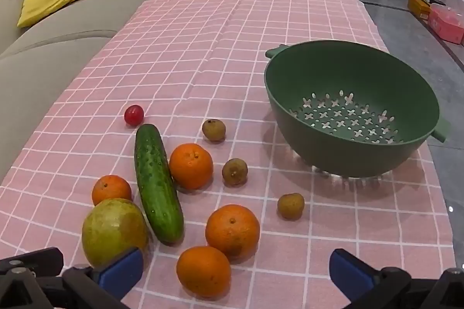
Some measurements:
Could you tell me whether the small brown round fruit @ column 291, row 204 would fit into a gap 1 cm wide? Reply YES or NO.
NO
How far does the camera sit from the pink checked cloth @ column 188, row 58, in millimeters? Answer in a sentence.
The pink checked cloth @ column 188, row 58 is at a depth of 490 mm.
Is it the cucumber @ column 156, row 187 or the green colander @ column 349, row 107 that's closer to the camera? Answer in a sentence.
Between the cucumber @ column 156, row 187 and the green colander @ column 349, row 107, the one closer to the camera is the cucumber.
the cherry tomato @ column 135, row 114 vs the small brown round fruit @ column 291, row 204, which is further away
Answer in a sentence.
Of the cherry tomato @ column 135, row 114 and the small brown round fruit @ column 291, row 204, the one with the larger depth is the cherry tomato.
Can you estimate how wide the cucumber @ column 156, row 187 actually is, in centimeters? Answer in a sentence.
The cucumber @ column 156, row 187 measures 3.5 cm across.
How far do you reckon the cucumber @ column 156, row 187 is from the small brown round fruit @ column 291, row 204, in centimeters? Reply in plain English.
Straight-line distance, the cucumber @ column 156, row 187 to the small brown round fruit @ column 291, row 204: 12.9 cm.
